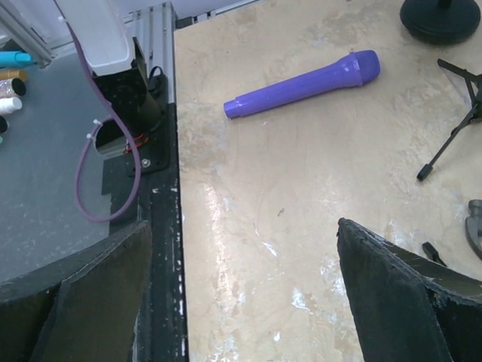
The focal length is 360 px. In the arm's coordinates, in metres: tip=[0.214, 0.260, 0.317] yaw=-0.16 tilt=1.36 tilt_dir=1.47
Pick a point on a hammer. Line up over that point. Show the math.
Hammer: pixel (479, 229)
Going straight down, the gripper lands at: (318, 326)
Offset right in the image ≈ 0.184 m
Offset up in the image ≈ 0.087 m
Image right, in the arm's axes = (cos(yaw), sin(yaw)) = (cos(-0.16), sin(-0.16)) = (0.987, -0.159)
Image up, in the arm's axes = (-sin(yaw), cos(yaw)) = (0.159, 0.987)
Move = offset right × image right + offset up × image up = 0.184 × (0.987, -0.159) + 0.087 × (0.159, 0.987) = (0.195, 0.057) m
Goal = tip + move = (0.214, 0.260) + (0.195, 0.057) = (0.409, 0.317) m
Distance to move = √(0.195² + 0.057²) = 0.203 m
Lined up to begin with (within 0.02 m)? 0.203 ≥ 0.02, so no
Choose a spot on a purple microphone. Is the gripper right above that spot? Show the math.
Purple microphone: pixel (354, 70)
Going straight down, the gripper lands at: (318, 326)
Offset right in the image ≈ 0.087 m
Offset up in the image ≈ 0.320 m
Image right, in the arm's axes = (cos(yaw), sin(yaw)) = (cos(-0.16), sin(-0.16)) = (0.987, -0.159)
Image up, in the arm's axes = (-sin(yaw), cos(yaw)) = (0.159, 0.987)
Move = offset right × image right + offset up × image up = 0.087 × (0.987, -0.159) + 0.320 × (0.159, 0.987) = (0.137, 0.302) m
Goal = tip + move = (0.214, 0.260) + (0.137, 0.302) = (0.351, 0.562) m
Distance to move = √(0.137² + 0.302²) = 0.332 m
Lined up (within 0.02 m)? 0.332 ≥ 0.02, so no
